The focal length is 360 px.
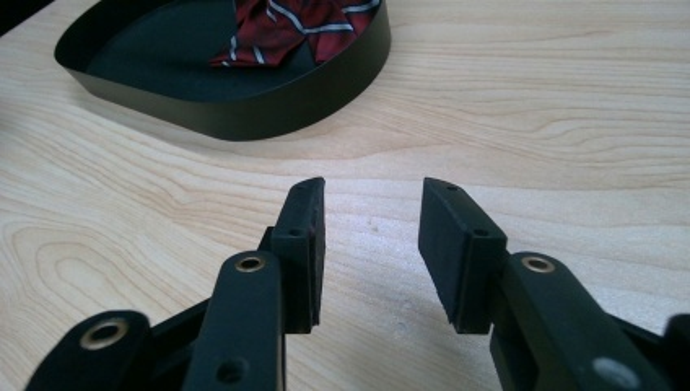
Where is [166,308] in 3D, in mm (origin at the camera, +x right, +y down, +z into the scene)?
(-77, 49, 153)

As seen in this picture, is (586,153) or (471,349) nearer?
(471,349)

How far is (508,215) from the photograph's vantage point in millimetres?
139

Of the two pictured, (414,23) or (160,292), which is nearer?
(160,292)

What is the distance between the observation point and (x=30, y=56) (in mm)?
380

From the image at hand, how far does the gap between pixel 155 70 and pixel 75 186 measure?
0.369 feet

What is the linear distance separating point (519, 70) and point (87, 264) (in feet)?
0.800

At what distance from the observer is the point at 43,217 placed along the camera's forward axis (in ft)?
0.692

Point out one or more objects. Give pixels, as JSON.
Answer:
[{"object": "tie", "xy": [301, 28]}]

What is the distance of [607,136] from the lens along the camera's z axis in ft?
0.485

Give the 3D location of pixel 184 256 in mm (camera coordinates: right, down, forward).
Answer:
(-76, 29, 167)

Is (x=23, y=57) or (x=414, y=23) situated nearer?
(x=414, y=23)

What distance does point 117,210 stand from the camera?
7.79 inches

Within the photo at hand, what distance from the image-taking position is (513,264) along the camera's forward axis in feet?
0.223

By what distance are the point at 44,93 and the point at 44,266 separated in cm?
21.2

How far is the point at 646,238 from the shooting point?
0.121m

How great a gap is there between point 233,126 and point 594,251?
17.5cm

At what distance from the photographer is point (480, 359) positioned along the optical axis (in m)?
0.113
